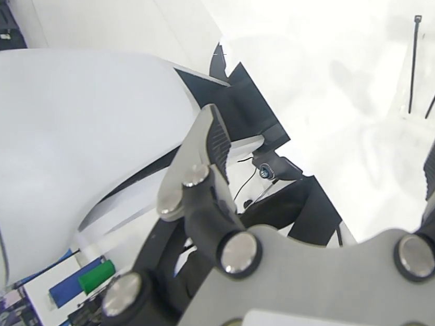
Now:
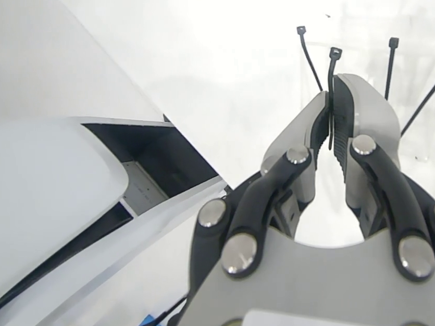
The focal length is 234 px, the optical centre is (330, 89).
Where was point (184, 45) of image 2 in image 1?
[280, 7]
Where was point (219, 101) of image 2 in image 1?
[300, 62]
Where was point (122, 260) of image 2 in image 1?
hidden
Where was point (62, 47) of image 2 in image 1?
out of view
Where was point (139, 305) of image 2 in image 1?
hidden
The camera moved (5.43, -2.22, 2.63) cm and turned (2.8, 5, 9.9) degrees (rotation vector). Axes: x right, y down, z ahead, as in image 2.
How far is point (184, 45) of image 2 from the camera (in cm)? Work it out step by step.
Match in image 1: (280, 7)
Lens distortion: small
Corrected for the turn = (280, 7) rotated by (-2.8, -5, -9.9) degrees = (247, 29)
Disparity in x = 247 − 184 = 63 px
Pixels from centre = 247 − 330 = -83 px
Depth = (focal length × move right − pixels from centre × move ahead) ÷ disparity = (234 × 5.43 − (-83) × 2.63) ÷ 63 = (1270.62 − (-218.29)) ÷ 63 = 1488.91 ÷ 63 = 23.6 cm
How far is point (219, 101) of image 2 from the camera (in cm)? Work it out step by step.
Match in image 1: (300, 62)
Lens distortion: small
Corrected for the turn = (300, 62) rotated by (-2.8, -5, -9.9) degrees = (276, 81)
Disparity in x = 276 − 219 = 57 px
Pixels from centre = 276 − 330 = -54 px
Depth = (focal length × move right − pixels from centre × move ahead) ÷ disparity = (234 × 5.43 − (-54) × 2.63) ÷ 57 = (1270.62 − (-142.02)) ÷ 57 = 1412.64 ÷ 57 = 24.8 cm
